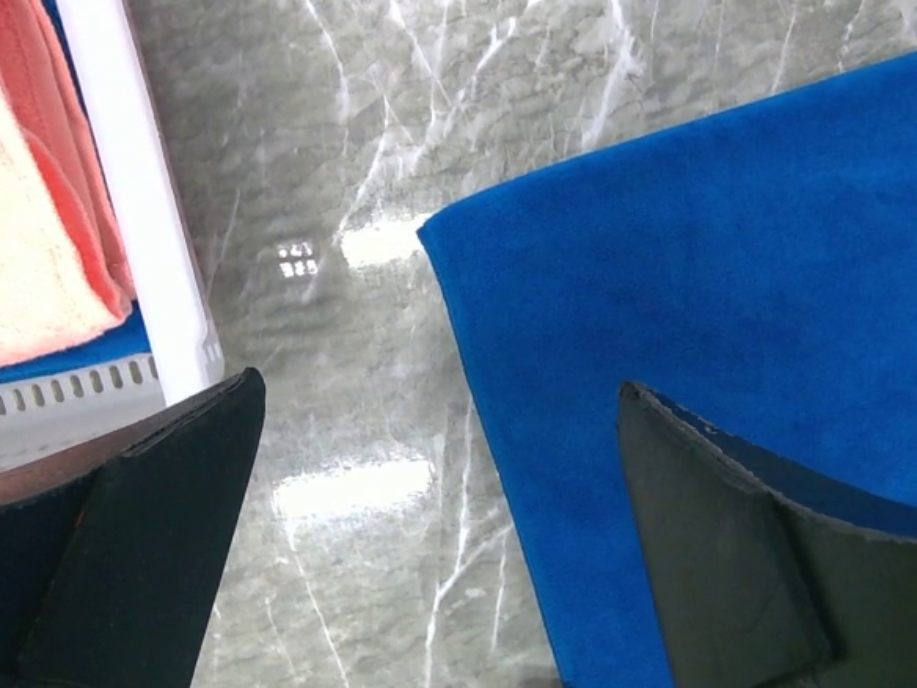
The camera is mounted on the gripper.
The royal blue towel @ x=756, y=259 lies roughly 7.1 inches from the fingertips.
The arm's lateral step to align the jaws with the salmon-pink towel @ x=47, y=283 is 4.8 inches to the left.
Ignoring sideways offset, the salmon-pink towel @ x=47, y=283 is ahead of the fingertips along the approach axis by 1.8 inches.
